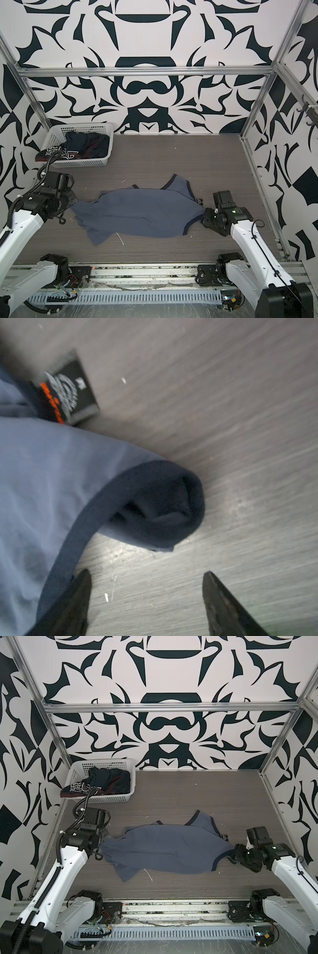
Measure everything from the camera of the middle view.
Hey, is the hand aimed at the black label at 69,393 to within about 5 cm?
no
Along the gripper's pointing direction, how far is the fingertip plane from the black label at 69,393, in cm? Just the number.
7.9
